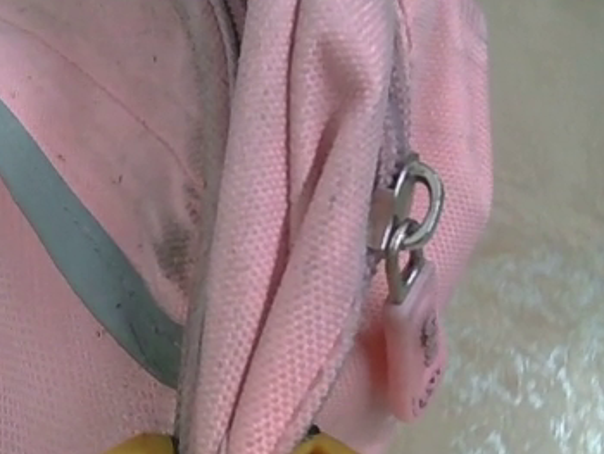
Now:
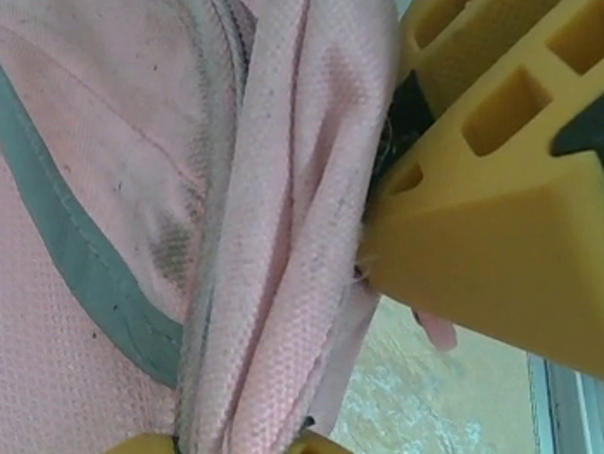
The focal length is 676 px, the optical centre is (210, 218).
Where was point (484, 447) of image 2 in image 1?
out of view
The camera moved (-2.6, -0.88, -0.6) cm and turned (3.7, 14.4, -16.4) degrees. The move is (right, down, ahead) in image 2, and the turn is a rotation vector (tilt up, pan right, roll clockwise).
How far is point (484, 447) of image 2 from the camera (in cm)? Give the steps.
In image 1: out of view, so can't triangulate
Depth ≈ 29.5 cm
